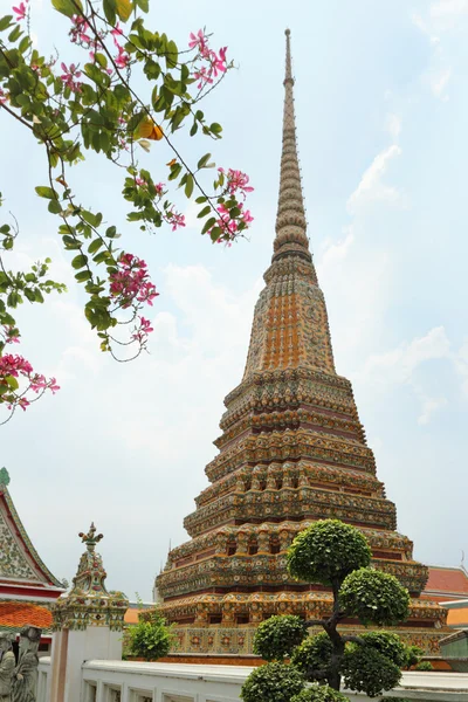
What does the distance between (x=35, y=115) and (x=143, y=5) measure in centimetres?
86

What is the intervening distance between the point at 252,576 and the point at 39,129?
14.5 metres

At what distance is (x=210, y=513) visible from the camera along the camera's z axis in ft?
63.0

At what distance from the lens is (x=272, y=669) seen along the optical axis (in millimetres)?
5914

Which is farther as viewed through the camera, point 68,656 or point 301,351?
point 301,351

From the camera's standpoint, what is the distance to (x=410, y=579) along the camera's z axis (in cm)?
1733

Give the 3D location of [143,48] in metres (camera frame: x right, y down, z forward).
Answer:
(-0.50, -1.68, 3.65)

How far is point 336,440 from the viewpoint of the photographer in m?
19.7

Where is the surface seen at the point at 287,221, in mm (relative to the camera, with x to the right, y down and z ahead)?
(2145, -5210, 26531)

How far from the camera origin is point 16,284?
5.32 meters

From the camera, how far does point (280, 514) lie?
1742 centimetres

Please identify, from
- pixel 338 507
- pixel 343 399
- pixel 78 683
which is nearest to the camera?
pixel 78 683

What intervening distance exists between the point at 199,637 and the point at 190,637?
0.95 ft

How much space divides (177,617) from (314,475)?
5.18 m

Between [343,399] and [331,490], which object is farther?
[343,399]

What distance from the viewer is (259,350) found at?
76.1 ft

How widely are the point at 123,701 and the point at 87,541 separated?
3741mm

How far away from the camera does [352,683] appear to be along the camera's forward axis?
5.75m

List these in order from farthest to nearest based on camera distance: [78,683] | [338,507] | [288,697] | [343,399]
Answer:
[343,399] > [338,507] > [78,683] > [288,697]

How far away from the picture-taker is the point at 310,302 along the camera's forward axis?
23.9 m

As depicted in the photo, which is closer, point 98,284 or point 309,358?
point 98,284

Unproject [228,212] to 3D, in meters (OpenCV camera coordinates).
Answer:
(-0.04, -0.93, 4.43)

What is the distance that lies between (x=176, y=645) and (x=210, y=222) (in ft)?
45.8
